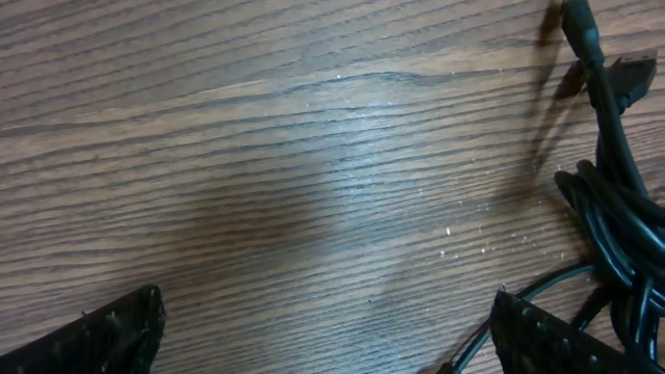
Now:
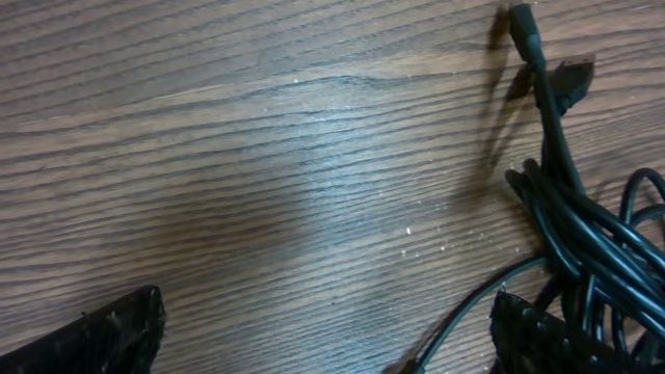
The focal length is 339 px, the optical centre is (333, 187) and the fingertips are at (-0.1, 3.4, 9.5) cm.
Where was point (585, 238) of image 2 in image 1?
[648, 244]
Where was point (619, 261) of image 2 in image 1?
out of view
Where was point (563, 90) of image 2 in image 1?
[621, 88]
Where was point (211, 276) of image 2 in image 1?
[250, 269]
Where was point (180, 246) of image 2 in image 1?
[221, 238]
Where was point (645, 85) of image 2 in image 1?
out of view
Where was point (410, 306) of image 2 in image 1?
[448, 308]
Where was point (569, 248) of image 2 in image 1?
[627, 255]
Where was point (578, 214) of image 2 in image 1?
[641, 219]
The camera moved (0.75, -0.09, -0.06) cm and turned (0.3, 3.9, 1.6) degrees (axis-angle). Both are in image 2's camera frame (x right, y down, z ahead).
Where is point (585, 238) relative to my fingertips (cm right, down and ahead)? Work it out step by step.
In image 1: (648, 244)
Lens distortion: small
Without the rotation = (648, 244) rotated by (-0.3, -3.9, -1.6) degrees = (609, 234)
Shift in x = 609 − 585 = 24 px
Pixels from centre = 609 − 333 = 276 px
Depth = (focal length × move right − pixels from centre × move ahead) / shift = (339 × 0.75 − 276 × (-0.06)) / 24 = (254.25 − (-16.56)) / 24 = 270.81 / 24 = 11.3 cm
Right of the camera = (x − centre x) × depth / focal length = (585 − 333) × 11.3 / 339 = 8.4 cm
Down from the camera = (y − centre y) × depth / focal length = (238 − 187) × 11.3 / 339 = 1.7 cm
From the fingertips = (right, down, depth) − fingertips = (8.4, 1.7, 11.3) − (-0.1, 3.4, 9.5) = (8.5, -1.7, 1.8) cm
Between the fingers? no
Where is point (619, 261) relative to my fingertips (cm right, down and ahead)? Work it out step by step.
In image 1: out of view, so can't triangulate
Depth by eye ≈ 10.3 cm
Right of the camera = (x − centre x) × depth / focal length = (619 − 333) × 10.3 / 339 = 8.7 cm
Down from the camera = (y − centre y) × depth / focal length = (261 − 187) × 10.3 / 339 = 2.2 cm
From the fingertips = (right, down, depth) − fingertips = (8.7, 2.2, 10.3) − (-0.1, 3.4, 9.5) = (8.8, -1.2, 0.8) cm
Between the fingers? no
